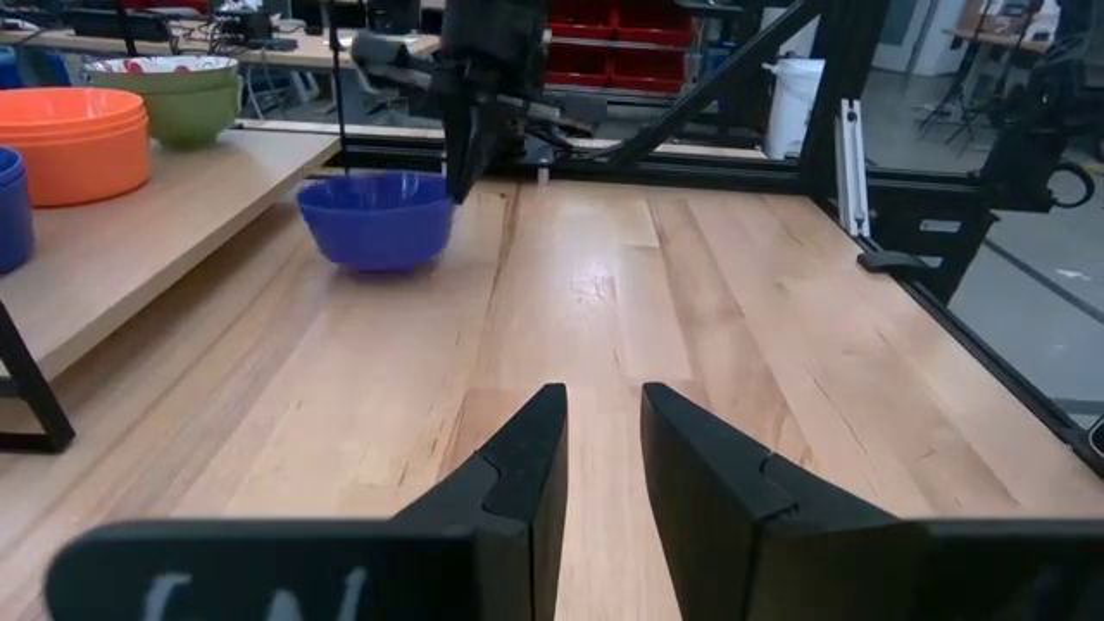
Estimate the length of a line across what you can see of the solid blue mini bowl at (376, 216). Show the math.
Actual size ≈ 10.8 cm
Opposite edges: (306, 221), (452, 221)
Size in pixels = 452 − 306 = 146 px
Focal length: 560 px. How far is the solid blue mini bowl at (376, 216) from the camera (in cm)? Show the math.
Depth = focal length × actual size / size in pixels = 560 × 10.8 / 146 = 41.4 cm
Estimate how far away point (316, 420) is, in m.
0.293
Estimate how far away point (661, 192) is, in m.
0.631
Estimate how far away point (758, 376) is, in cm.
35.0
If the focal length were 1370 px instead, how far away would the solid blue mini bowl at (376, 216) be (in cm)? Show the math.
Depth = focal length × actual size / size in pixels = 1370 × 10.8 / 146 = 101.3 cm
